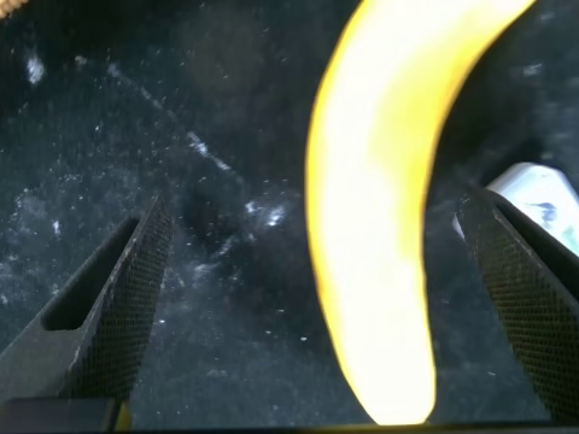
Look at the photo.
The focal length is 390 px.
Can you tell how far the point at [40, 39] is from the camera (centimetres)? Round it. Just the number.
12
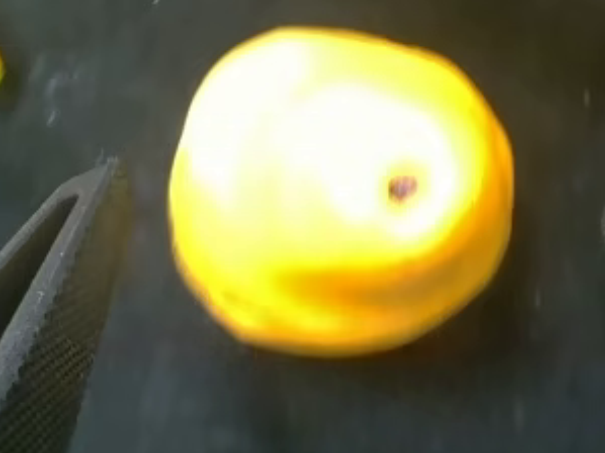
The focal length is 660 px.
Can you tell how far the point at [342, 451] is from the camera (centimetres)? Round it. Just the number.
17
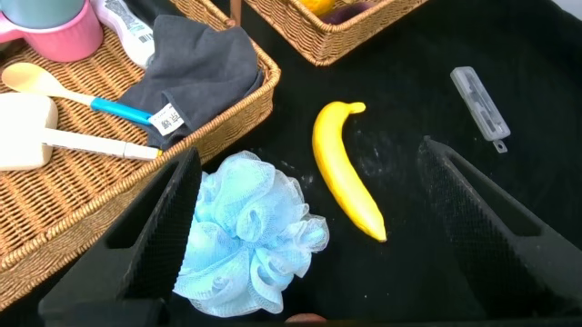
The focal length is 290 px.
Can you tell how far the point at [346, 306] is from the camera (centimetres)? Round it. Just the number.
30
